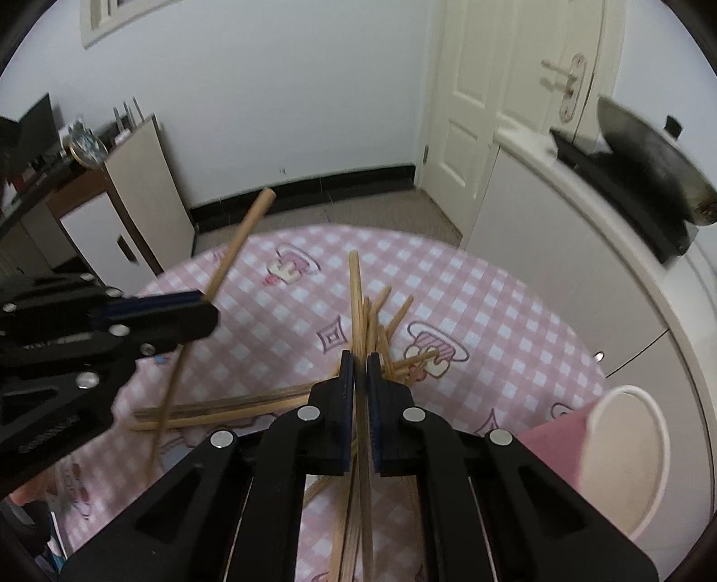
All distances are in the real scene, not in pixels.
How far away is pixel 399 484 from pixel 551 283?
14.32 inches

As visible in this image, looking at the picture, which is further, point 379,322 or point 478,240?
point 478,240

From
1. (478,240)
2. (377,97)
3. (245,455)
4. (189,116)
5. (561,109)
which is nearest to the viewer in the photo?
(245,455)

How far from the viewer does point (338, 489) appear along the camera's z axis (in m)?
0.15

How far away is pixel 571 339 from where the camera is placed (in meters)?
0.21

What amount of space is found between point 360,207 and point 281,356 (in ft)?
4.50

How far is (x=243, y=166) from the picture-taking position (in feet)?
4.25

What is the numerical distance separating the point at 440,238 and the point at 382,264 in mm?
1165

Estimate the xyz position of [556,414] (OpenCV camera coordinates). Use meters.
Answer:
(0.163, 0.102, 0.171)

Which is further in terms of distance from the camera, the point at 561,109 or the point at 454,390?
the point at 561,109

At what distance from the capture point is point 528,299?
24.2 centimetres

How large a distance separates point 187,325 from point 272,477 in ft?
0.26

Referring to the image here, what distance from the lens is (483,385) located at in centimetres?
19.2

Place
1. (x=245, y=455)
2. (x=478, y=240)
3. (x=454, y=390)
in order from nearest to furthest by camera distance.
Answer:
(x=245, y=455) < (x=454, y=390) < (x=478, y=240)

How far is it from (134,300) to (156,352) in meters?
0.03

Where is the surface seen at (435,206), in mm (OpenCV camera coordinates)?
(444, -484, 1514)

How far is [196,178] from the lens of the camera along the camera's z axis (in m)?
1.23

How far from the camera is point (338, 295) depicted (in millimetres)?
243

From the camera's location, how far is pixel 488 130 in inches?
36.83

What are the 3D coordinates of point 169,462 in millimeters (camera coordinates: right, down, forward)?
(-142, 129, 144)

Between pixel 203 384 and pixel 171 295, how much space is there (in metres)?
0.12

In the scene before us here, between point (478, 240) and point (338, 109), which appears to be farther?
point (338, 109)

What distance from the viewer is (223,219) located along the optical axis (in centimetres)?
143.3
